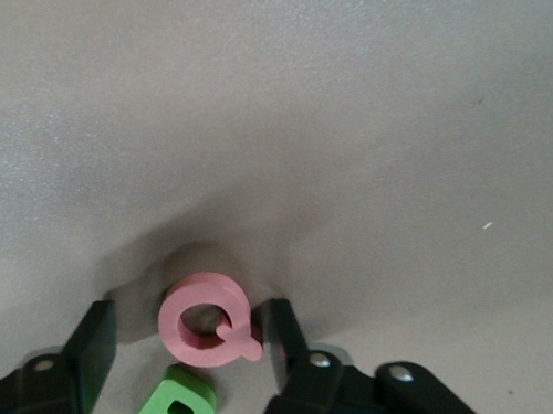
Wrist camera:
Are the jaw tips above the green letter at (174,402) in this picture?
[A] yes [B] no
A
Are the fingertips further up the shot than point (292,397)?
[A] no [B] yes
B
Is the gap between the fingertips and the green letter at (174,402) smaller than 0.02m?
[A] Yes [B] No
B
